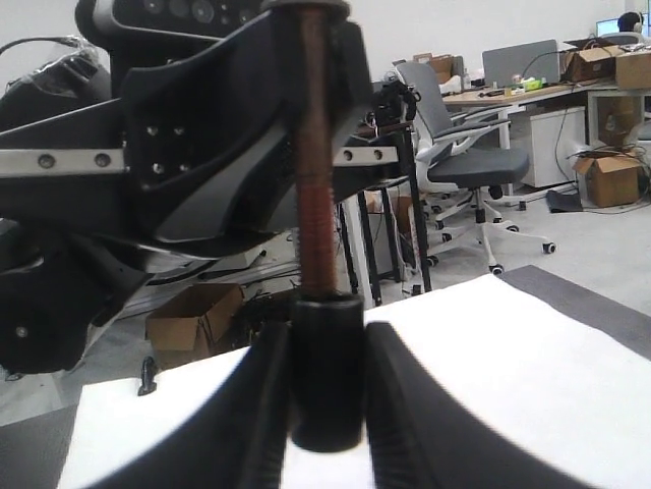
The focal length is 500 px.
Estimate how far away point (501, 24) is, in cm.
453.2
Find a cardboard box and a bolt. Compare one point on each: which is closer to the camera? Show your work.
Cardboard box: pixel (186, 328), depth ≈ 203.0 cm
Bolt: pixel (46, 160), depth ≈ 14.4 cm
Depths: 14.4 < 203.0
Closer: bolt
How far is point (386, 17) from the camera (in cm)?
435.0
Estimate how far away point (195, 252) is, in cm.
16.2
